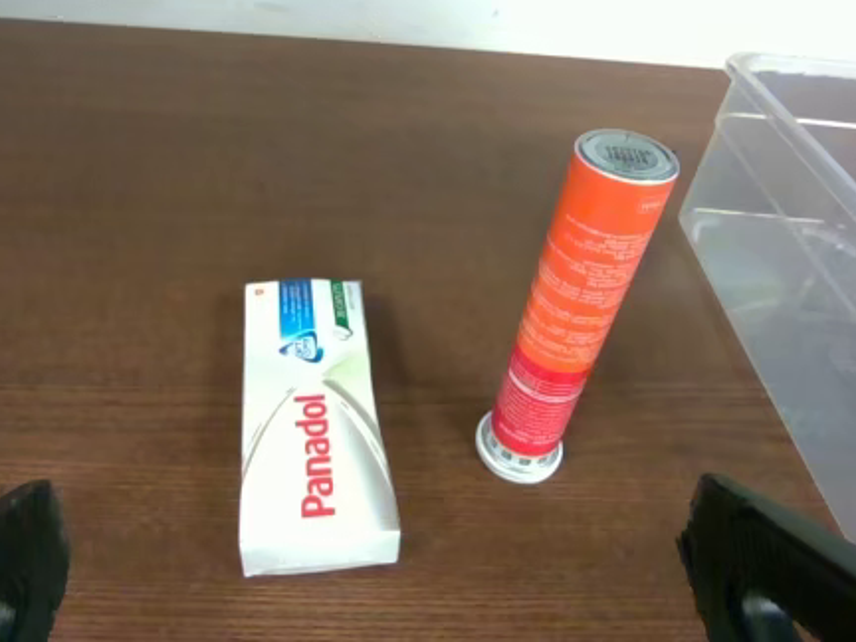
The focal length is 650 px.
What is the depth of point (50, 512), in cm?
9.2
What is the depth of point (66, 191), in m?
0.367
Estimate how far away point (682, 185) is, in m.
0.431
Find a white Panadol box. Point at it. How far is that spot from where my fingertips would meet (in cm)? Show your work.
Where the fingertips would meet: pixel (375, 514), depth ≈ 9.5 cm
White Panadol box: pixel (316, 486), depth ≈ 21.1 cm
Forward = object depth − fingertip depth = 21.1 − 9.5 = 11.6 cm
Right of the fingertips ≈ -2.1 cm
Down from the fingertips ≈ 3.2 cm
Total distance = √(forward² + right² + down²) = √(11.6² + (-2.1)² + 3.2²) = 12.2 cm
